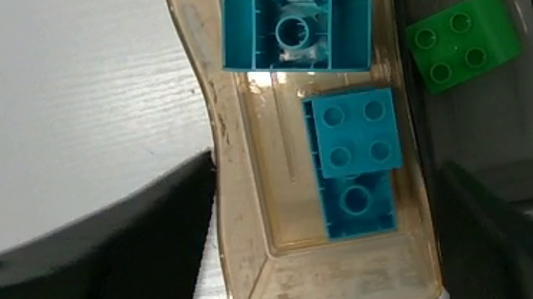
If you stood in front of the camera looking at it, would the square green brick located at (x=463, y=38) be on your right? no
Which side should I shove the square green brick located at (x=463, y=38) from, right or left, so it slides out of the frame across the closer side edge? left
